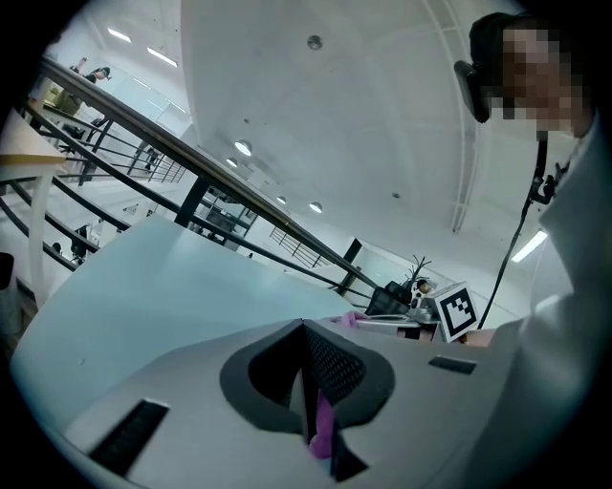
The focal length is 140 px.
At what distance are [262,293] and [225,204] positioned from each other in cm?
741.4

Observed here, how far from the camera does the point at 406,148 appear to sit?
204.8 centimetres

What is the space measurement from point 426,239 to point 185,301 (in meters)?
5.170

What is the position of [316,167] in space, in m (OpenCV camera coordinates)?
(0.299, -2.182, 3.769)

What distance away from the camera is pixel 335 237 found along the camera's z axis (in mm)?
5882

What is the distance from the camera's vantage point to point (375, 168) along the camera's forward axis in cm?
282.9

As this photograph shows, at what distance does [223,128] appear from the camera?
3449 millimetres

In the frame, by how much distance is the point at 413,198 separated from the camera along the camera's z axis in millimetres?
2851

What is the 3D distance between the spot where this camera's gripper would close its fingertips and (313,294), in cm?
65.9

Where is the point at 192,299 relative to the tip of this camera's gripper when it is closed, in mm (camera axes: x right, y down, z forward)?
(-211, 44, 101)

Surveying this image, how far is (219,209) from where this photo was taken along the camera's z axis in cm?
619.3

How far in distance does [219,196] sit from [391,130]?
7.064m

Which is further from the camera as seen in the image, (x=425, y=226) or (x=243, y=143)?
(x=425, y=226)

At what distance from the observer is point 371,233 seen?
495.4 cm

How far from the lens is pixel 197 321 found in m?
0.178

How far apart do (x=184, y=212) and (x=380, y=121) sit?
3059 mm

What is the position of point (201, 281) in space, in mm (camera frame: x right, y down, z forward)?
(-231, 80, 272)

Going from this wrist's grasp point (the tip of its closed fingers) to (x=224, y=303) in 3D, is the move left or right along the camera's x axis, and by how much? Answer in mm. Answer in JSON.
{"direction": "left", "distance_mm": 178}

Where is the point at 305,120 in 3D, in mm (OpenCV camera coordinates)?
(-18, -2712, 2575)

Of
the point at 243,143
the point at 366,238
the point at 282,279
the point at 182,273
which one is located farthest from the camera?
the point at 366,238

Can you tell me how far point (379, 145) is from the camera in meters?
2.326

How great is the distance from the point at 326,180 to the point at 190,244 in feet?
13.858

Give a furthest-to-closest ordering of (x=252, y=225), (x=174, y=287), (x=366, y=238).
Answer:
(x=252, y=225) → (x=366, y=238) → (x=174, y=287)

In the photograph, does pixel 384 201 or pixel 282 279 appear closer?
pixel 282 279

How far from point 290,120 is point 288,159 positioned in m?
1.313

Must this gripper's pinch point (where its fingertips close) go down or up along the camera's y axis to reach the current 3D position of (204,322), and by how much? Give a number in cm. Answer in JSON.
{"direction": "down", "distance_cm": 7.0}

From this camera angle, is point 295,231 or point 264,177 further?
point 264,177
